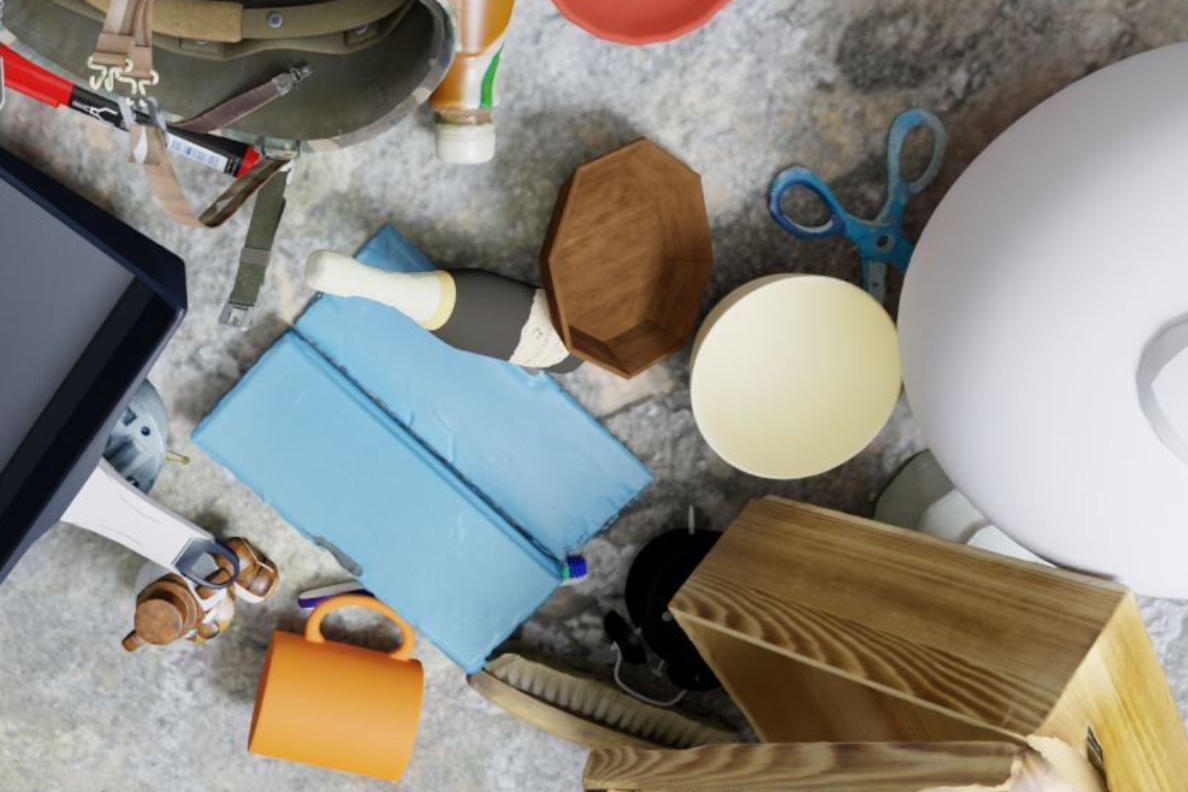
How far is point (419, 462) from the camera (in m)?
0.761
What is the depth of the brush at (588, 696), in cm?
84.4
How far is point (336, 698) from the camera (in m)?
0.779
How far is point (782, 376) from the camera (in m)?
0.710
